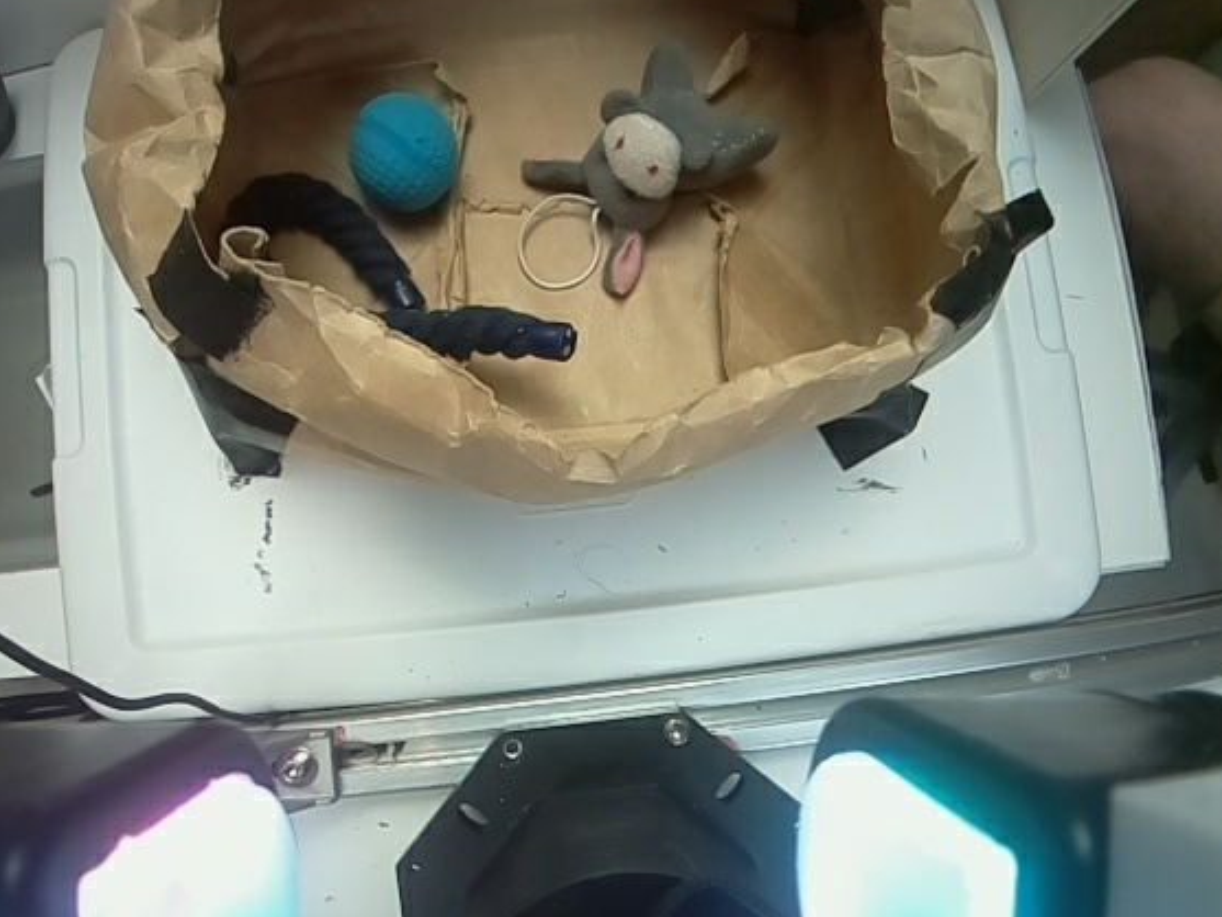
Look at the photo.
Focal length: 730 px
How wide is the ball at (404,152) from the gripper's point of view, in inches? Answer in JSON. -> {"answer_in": 1.5}
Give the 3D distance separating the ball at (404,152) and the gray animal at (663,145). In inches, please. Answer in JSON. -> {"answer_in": 3.5}
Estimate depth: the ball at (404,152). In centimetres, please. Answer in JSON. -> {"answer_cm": 25.0}
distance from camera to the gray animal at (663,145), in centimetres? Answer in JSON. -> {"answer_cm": 24.6}
